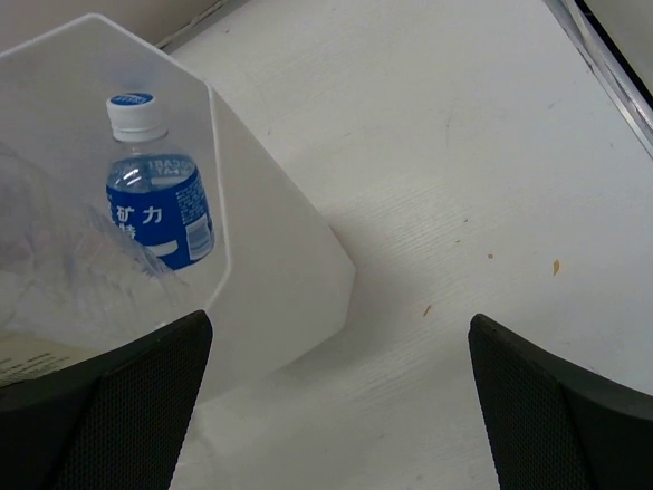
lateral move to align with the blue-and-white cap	12.6 cm to the left
